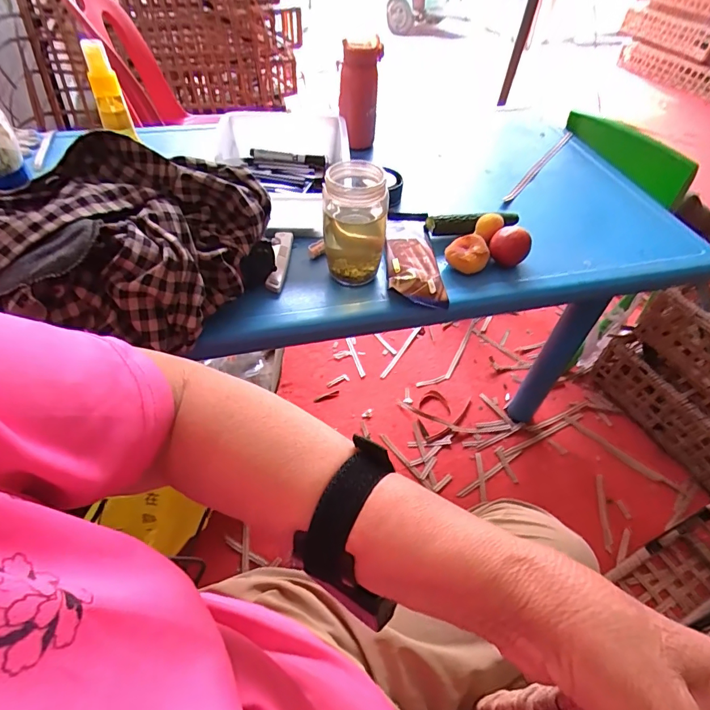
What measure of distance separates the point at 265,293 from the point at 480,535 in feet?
1.379

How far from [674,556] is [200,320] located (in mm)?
967

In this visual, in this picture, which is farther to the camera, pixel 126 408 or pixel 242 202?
pixel 242 202

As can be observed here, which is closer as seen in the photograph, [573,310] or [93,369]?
[93,369]

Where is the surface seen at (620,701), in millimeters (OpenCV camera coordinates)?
(103, 135, 173)

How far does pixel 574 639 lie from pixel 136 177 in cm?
52.2

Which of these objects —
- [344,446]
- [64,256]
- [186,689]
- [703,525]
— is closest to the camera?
[186,689]

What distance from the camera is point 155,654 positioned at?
17.4cm

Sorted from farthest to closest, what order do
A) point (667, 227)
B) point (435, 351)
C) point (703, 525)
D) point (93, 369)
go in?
1. point (435, 351)
2. point (703, 525)
3. point (667, 227)
4. point (93, 369)

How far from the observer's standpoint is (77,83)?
107.3 cm

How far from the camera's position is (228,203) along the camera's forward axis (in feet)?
1.657

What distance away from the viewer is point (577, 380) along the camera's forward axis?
112.1cm

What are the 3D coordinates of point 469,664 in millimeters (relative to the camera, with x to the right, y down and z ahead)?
(96, 258, 372)

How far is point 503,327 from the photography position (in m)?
1.213

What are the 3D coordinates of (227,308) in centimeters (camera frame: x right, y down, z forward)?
(-14.4, -5.3, 50.5)

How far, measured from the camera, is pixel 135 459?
23.1 centimetres

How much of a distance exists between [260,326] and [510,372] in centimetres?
78.9

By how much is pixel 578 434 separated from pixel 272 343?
802mm

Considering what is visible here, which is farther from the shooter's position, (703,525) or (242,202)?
(703,525)

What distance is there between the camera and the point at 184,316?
45.3cm

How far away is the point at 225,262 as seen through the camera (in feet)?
1.577

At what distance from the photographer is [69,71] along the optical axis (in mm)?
1060

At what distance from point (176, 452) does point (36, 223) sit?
0.277 m
